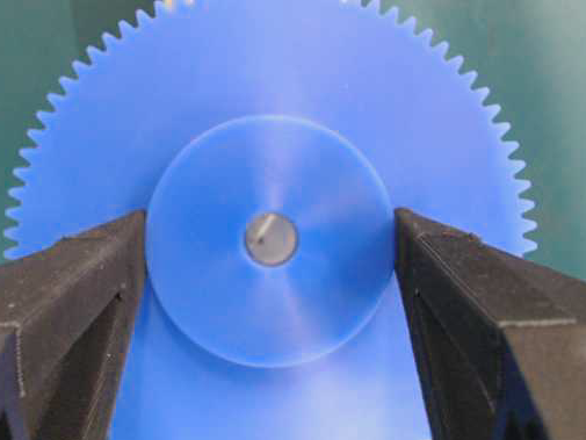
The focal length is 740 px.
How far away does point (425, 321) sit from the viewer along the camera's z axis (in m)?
0.129

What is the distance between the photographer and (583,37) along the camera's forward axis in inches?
8.50

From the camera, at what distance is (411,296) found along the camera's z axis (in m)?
0.135

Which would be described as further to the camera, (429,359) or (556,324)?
(429,359)

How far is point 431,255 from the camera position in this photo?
122mm

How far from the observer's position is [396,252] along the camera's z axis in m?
0.146

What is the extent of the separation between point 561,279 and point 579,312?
1.5 centimetres

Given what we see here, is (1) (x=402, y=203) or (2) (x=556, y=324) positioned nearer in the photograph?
(2) (x=556, y=324)

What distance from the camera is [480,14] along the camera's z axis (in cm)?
21.7

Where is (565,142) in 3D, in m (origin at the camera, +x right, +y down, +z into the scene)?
(0.081, -0.023, 0.218)

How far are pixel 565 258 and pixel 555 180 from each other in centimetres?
2.3

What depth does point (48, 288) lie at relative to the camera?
10.6 centimetres

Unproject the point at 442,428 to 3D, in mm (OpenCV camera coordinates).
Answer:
(24, 33, 118)

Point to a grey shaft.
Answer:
(272, 240)

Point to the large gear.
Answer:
[279,158]

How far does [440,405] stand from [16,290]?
0.068 meters

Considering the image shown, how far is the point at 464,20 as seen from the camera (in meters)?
0.217
